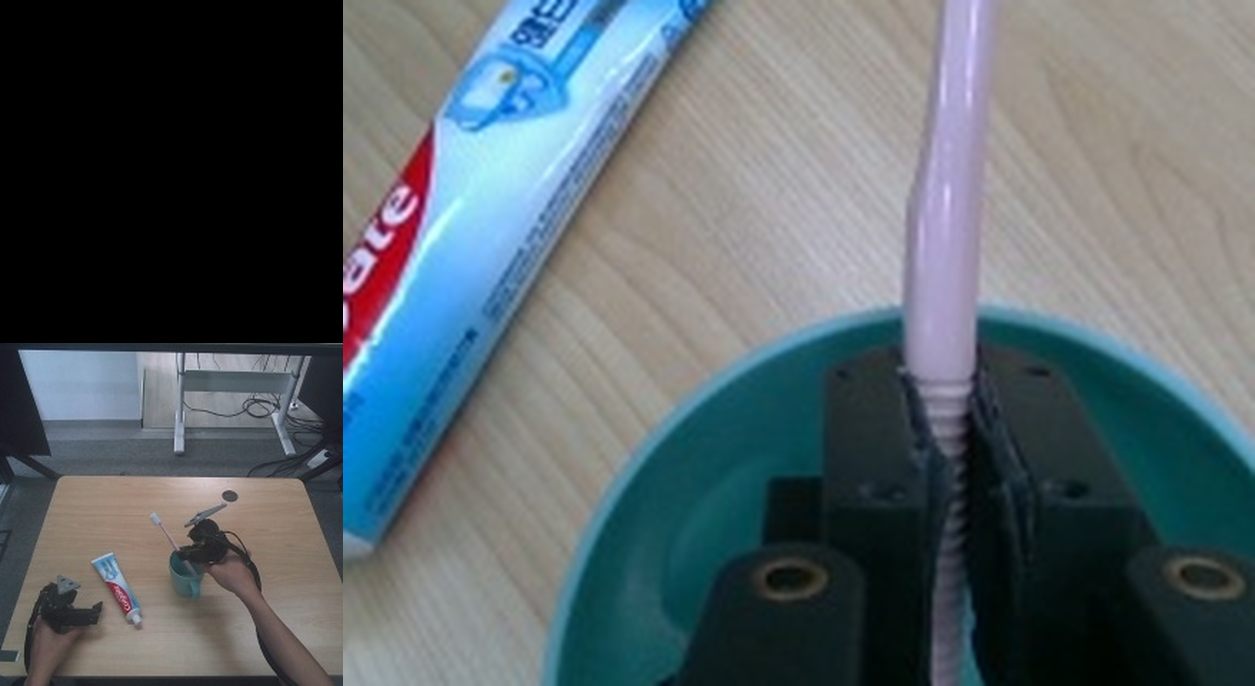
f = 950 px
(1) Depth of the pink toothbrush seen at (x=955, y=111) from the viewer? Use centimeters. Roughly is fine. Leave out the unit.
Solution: 9
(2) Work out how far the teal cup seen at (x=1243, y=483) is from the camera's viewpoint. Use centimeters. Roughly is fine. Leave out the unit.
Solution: 11
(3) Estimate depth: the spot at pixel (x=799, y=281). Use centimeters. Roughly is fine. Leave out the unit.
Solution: 24
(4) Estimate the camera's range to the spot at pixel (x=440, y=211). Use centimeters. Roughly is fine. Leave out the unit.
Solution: 23
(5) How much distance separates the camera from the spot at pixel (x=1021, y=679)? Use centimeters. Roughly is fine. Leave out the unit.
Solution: 8
